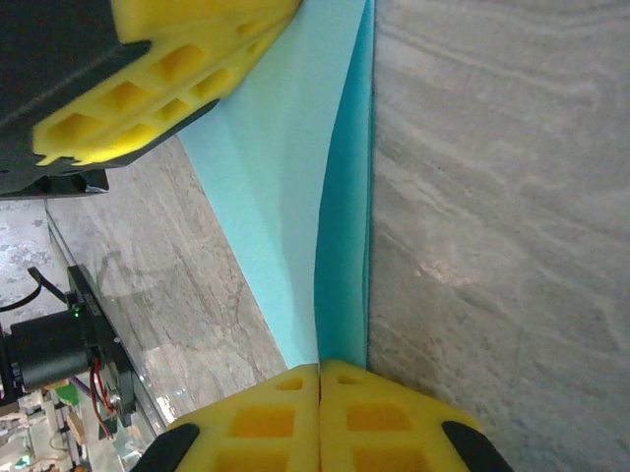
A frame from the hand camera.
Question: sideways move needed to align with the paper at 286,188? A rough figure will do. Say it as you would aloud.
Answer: left eight millimetres

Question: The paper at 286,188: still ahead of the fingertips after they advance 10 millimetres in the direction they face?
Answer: yes

